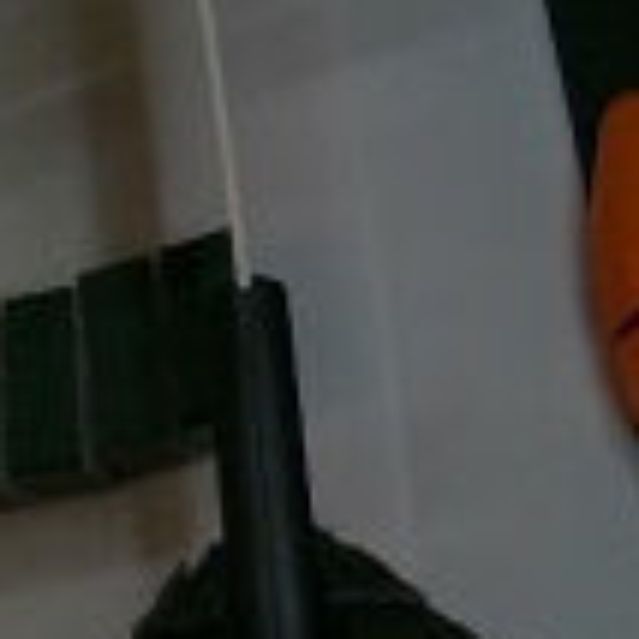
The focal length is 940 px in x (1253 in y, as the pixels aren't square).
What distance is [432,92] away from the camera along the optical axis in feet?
0.946

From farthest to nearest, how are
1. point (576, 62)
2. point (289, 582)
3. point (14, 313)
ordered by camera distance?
point (576, 62) > point (14, 313) > point (289, 582)

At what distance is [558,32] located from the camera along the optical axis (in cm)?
29.1

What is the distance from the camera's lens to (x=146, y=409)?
23.7cm

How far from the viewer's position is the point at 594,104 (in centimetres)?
28.5

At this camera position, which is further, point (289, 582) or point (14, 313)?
point (14, 313)

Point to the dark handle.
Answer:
[241,456]

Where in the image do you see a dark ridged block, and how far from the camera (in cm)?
(62, 385), 24.0 cm

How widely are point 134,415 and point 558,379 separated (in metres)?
0.118

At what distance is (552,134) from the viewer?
11.15 inches

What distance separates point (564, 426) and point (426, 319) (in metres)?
0.044

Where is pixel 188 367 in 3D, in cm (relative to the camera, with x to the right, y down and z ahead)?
(-3.3, 0.9, 23.7)

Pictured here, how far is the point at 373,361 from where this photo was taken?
0.274 meters

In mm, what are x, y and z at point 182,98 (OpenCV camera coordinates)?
(-43, -50, 294)

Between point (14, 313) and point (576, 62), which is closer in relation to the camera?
point (14, 313)

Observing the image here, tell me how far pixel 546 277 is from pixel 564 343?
0.015 meters

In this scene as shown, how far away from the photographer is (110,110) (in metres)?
0.295

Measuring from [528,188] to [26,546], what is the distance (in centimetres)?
16.7

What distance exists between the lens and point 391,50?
0.292 m
